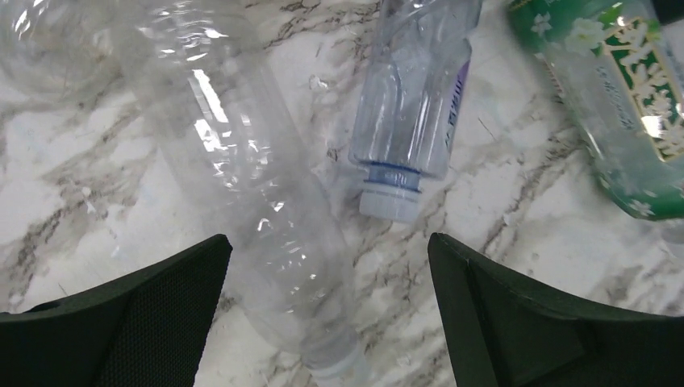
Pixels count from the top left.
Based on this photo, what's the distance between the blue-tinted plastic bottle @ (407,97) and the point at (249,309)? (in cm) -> The segment joining the blue-tinted plastic bottle @ (407,97) and the point at (249,309) has a length of 16.1 cm.
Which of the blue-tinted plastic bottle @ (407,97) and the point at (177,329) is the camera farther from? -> Comparing the point at (177,329) and the blue-tinted plastic bottle @ (407,97), the more distant object is the blue-tinted plastic bottle @ (407,97).
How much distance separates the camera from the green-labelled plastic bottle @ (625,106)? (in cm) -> Along the camera's viewing axis, the green-labelled plastic bottle @ (625,106) is 20.4 cm out.
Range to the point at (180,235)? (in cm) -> The scene depth at the point at (180,235) is 20.1 cm.
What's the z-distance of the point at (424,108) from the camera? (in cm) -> The depth of the point at (424,108) is 20.6 cm.
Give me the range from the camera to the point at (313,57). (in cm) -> Looking through the camera, the point at (313,57) is about 21.5 cm away.
